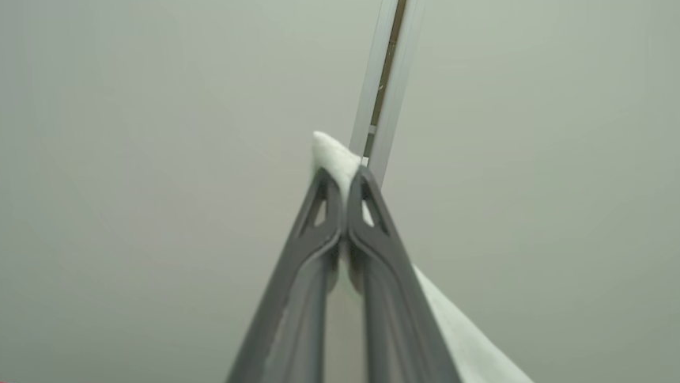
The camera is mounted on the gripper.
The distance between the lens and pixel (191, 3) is 60.8 cm.
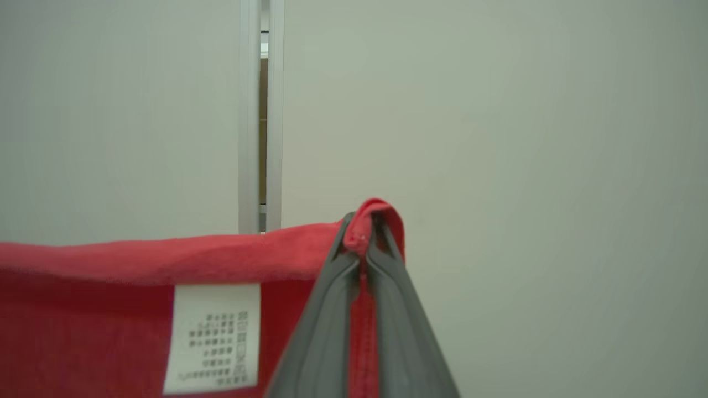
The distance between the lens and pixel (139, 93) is 52.2 cm.
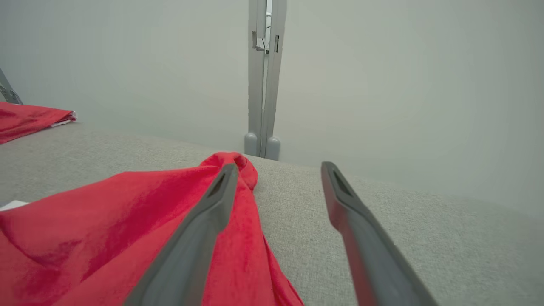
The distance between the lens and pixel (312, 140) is 58.7 cm.
